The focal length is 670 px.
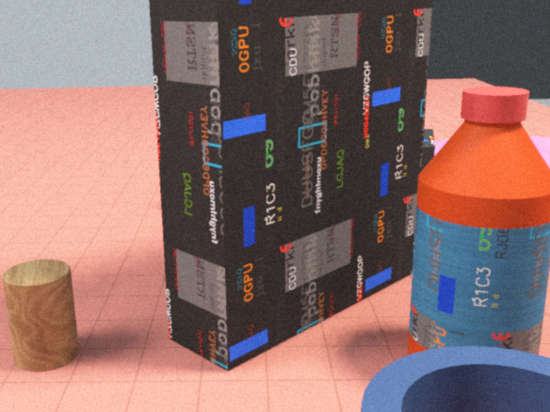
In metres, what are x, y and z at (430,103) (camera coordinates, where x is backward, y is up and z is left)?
(-1.193, 0.181, -0.272)

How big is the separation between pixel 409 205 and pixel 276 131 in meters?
0.149

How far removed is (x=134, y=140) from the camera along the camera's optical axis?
92.3 cm

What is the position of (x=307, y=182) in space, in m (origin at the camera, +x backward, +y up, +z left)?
(-0.374, 0.013, -0.018)

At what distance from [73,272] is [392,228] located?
0.231 m

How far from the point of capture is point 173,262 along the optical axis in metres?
0.370

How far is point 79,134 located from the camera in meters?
0.971

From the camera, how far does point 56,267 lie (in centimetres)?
36.2

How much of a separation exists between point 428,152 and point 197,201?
0.901 feet

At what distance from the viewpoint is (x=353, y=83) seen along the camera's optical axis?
38.6 cm

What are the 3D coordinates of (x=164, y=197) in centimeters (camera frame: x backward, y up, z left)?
(-36.2, 0.5, 6.0)

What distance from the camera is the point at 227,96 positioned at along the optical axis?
1.038 ft

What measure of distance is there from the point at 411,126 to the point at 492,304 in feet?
0.492

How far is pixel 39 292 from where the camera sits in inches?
13.50

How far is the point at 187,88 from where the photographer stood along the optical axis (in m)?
0.328

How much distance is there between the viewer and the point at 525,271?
326 mm
